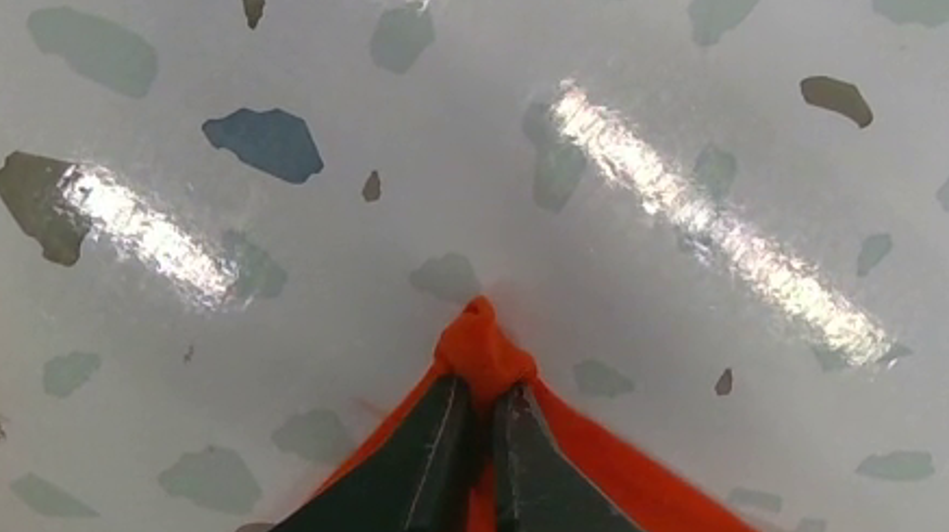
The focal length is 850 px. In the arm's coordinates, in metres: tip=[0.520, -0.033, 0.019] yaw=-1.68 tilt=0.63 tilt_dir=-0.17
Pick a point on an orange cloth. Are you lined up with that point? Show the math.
Orange cloth: at (672, 511)
Where the gripper would land, going straight down: (481, 388)
Offset right in the image ≈ 0.035 m
Offset up in the image ≈ -0.025 m
Image right, in the arm's axes = (cos(yaw), sin(yaw)) = (cos(-1.68), sin(-1.68)) = (-0.109, -0.994)
Image up, in the arm's axes = (-sin(yaw), cos(yaw)) = (0.994, -0.109)
Move = offset right · image right + offset up · image up = 0.035 · (-0.109, -0.994) + (-0.025) · (0.994, -0.109) = (-0.029, -0.032) m
Goal = tip + move = (0.520, -0.033) + (-0.029, -0.032) = (0.491, -0.065) m
Length of the move = √((-0.029)² + (-0.032)²) = 0.043 m
Lined up (within 0.02 m)? 0.043 ≥ 0.02, so no
